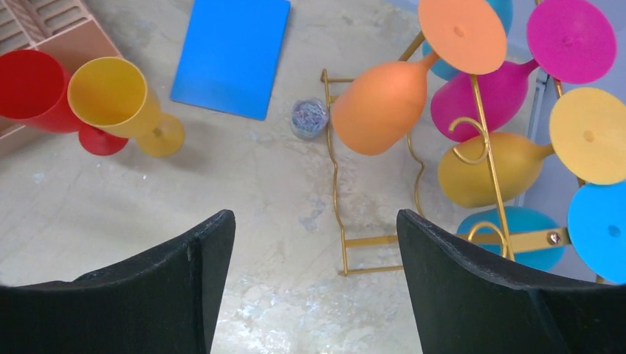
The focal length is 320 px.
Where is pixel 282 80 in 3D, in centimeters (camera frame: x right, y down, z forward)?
(-6.4, -17.8, 56.1)

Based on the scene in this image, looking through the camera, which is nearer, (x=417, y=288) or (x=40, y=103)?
(x=417, y=288)

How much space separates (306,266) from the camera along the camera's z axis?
0.519m

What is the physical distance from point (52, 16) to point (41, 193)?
29.2 centimetres

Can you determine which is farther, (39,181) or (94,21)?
(39,181)

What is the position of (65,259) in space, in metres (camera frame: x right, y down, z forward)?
(-0.377, 0.114, 0.470)

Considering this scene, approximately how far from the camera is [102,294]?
0.059 m

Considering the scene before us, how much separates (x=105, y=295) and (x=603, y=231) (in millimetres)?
289

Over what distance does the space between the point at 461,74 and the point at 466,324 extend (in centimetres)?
33.1

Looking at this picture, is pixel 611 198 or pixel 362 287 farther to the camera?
pixel 362 287

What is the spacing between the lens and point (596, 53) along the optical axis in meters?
0.245

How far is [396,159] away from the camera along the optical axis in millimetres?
570

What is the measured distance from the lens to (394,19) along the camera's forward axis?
61.4cm

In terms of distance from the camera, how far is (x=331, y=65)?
58.0 cm

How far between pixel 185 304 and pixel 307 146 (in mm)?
466

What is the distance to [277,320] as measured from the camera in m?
0.500

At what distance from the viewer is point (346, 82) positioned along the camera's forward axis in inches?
22.73

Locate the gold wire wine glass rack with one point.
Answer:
[496, 177]
